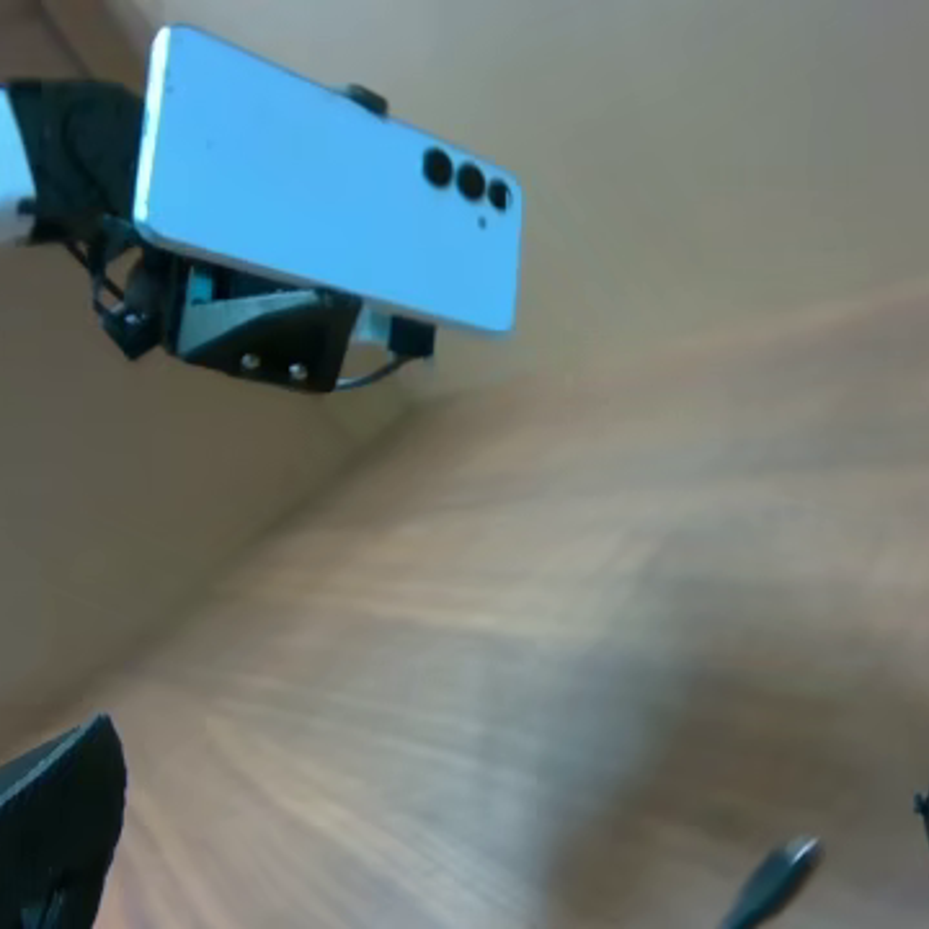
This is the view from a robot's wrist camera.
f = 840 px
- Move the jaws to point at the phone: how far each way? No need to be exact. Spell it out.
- Left: eight centimetres, up: four centimetres
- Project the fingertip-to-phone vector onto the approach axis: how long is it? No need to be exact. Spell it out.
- Twenty-two centimetres
